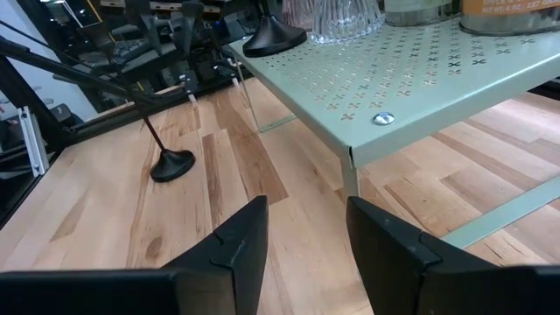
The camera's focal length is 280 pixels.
Question: In the left-right direction, how far is the metal tin seen at 521,21 from the fingers?
Answer: 0.123 metres right.

Question: tcp to the metal tin seen at 521,21 along the approach axis, how far
Answer: 0.081 metres.

Question: How far do you have to raise or lower the gripper, in its own frame, to point straight at the metal tin seen at 521,21?
Answer: 0.073 metres up.

